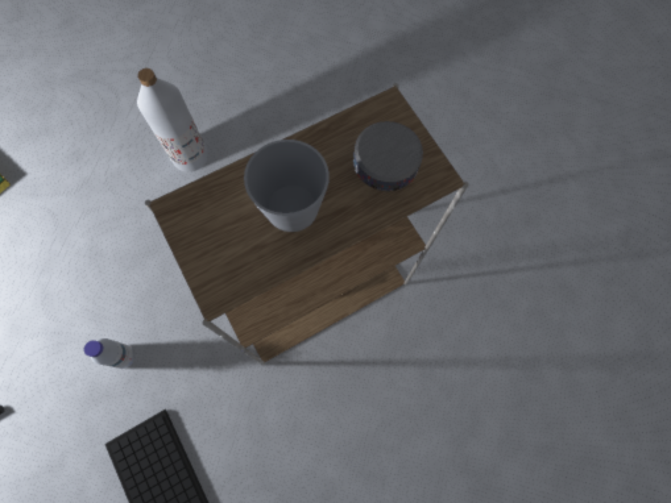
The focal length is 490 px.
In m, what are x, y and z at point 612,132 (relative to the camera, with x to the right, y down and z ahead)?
(0.715, -0.309, 1.255)

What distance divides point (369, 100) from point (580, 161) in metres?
0.803

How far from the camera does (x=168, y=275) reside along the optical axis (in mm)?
1124

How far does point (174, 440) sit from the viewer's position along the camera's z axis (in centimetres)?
100.5

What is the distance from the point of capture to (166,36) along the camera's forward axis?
1.327 m

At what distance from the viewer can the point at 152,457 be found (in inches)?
39.06

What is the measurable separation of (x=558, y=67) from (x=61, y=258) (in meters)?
1.344

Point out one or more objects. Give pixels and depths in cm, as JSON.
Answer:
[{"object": "keyboard", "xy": [165, 493], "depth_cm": 97.3}, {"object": "bottle", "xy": [172, 121], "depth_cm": 100.5}]

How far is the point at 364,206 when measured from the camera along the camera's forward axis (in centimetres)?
61.7

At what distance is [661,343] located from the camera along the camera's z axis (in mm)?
1091

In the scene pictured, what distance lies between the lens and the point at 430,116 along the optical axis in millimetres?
1262

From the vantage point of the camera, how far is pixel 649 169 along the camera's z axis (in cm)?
122.4

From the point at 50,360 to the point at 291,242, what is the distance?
76.1 centimetres

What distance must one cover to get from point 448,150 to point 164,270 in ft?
2.446

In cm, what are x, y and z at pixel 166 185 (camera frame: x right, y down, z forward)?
(-40.7, -16.2, 119.3)
